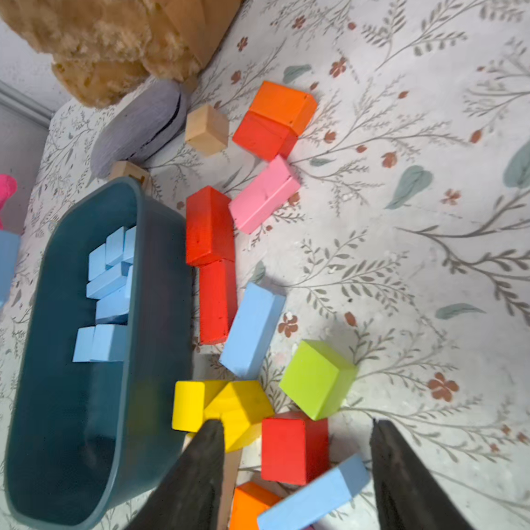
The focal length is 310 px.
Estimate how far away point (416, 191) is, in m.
0.202
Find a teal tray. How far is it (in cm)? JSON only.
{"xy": [94, 442], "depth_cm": 30.1}
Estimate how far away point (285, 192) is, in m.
0.249
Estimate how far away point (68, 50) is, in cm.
27.6
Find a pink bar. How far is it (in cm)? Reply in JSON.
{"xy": [271, 188], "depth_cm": 24.9}
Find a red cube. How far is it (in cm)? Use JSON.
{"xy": [293, 436], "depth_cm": 17.5}
